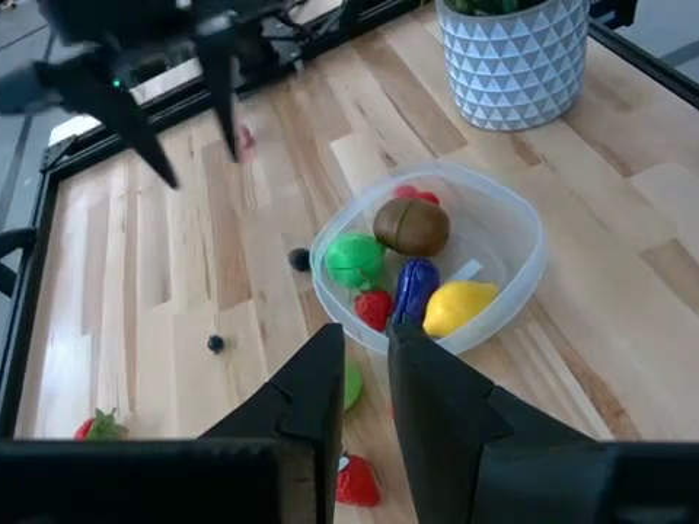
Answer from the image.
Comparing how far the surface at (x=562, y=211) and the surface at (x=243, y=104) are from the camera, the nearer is the surface at (x=562, y=211).
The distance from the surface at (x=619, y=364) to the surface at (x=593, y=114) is 0.261 m.
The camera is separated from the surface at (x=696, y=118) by 0.429 m.
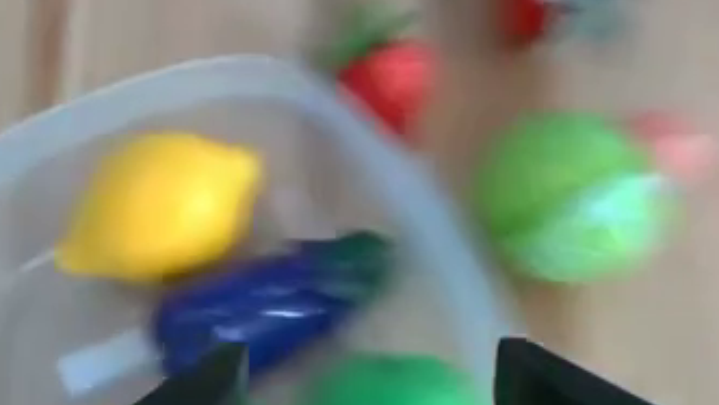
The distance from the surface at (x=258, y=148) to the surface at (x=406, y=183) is 0.050 m.
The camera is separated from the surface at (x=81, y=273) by 0.198 m.
